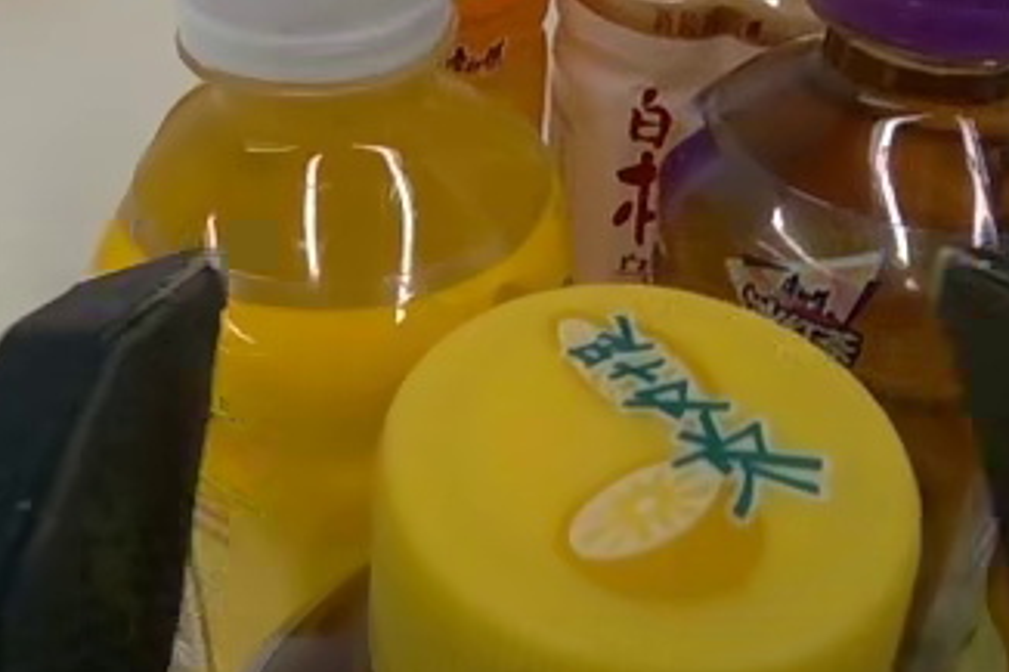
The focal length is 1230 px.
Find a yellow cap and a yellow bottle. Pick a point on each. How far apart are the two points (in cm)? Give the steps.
Yellow cap: at (645, 524), depth ≈ 7.6 cm
Yellow bottle: at (376, 202), depth ≈ 13.6 cm
Offset in the image plane ≈ 2.8 cm
Depth offset = 13.6 - 7.6 = 6.0 cm
Distance = √(offset in the image plane² + depth offset²) = √(2.8² + 6.0²) = 6.6 cm
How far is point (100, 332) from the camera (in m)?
0.08
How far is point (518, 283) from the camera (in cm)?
14.1
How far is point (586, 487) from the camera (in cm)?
7.8
